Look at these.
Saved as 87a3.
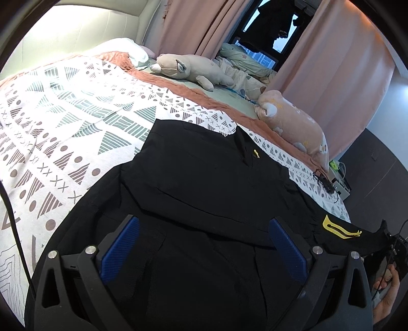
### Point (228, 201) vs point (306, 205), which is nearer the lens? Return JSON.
{"result": "point (228, 201)"}

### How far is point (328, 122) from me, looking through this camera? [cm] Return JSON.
{"result_cm": 117.3}

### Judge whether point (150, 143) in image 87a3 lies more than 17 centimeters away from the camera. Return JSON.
{"result": true}

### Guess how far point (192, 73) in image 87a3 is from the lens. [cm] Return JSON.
{"result_cm": 86.2}

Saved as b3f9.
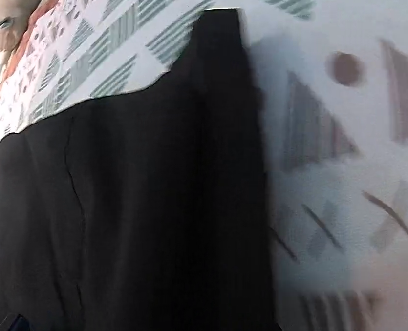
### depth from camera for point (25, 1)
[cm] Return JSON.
{"result_cm": 81.9}

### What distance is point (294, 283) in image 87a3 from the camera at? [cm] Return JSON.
{"result_cm": 19.9}

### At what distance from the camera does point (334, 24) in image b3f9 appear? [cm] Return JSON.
{"result_cm": 12.2}

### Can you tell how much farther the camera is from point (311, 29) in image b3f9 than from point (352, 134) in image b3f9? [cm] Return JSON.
{"result_cm": 2.3}

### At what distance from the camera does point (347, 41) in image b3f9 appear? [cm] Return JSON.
{"result_cm": 11.6}

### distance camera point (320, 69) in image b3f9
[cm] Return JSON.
{"result_cm": 12.3}

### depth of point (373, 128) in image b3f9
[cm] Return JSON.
{"result_cm": 10.1}

